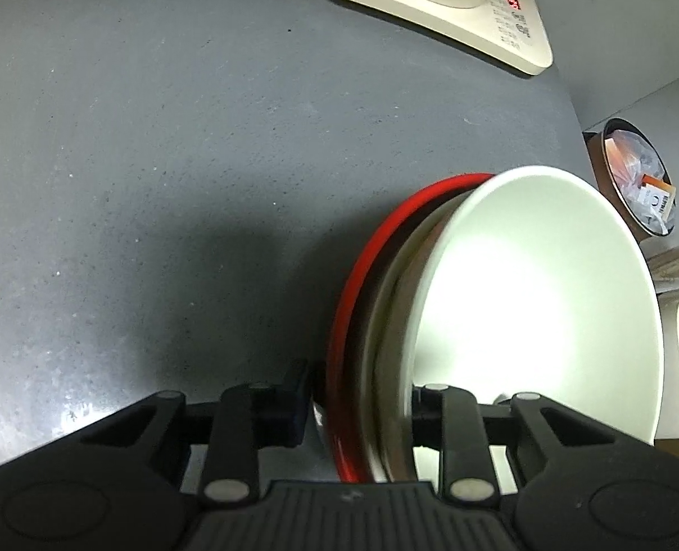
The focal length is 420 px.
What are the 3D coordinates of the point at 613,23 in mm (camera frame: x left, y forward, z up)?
(-422, 458, 390)

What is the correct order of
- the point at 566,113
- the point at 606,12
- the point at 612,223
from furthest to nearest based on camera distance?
the point at 606,12
the point at 566,113
the point at 612,223

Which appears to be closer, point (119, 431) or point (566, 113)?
point (119, 431)

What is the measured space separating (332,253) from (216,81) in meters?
0.115

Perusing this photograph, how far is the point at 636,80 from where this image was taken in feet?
2.001

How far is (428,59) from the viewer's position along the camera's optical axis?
10.42 inches

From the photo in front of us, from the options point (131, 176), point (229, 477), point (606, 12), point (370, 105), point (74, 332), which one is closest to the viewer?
point (229, 477)

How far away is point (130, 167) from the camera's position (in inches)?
7.16

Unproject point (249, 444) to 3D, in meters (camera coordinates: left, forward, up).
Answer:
(0.018, 0.076, -0.033)

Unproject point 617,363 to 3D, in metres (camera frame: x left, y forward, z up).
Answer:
(-0.127, 0.159, -0.041)

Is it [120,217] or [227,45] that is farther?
[227,45]

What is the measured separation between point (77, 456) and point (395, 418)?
7.6 cm

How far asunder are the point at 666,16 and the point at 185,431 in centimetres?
77.6

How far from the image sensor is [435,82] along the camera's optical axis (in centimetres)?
26.3

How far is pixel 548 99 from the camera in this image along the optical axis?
311mm

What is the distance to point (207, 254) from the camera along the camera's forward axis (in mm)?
190

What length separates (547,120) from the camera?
0.999 feet

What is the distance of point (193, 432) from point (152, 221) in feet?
0.393

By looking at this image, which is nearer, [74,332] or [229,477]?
[229,477]

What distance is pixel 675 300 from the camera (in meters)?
0.399

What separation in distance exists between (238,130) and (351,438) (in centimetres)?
16.0

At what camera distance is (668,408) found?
374 mm

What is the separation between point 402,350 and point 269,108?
16.3 centimetres
